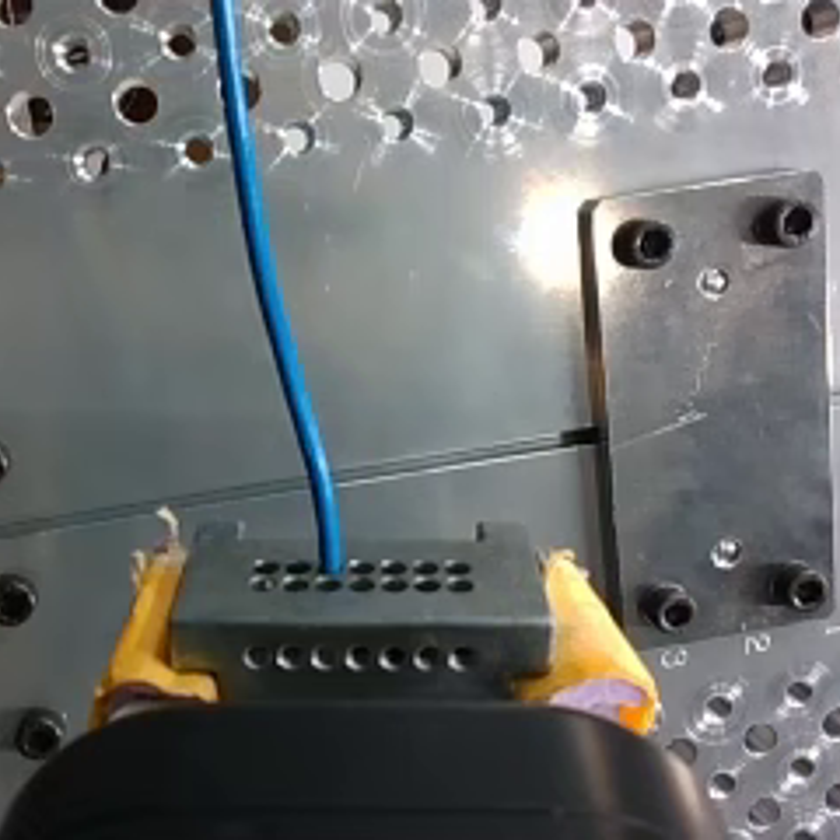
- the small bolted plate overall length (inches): 4
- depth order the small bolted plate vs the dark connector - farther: small bolted plate
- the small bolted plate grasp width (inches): 2
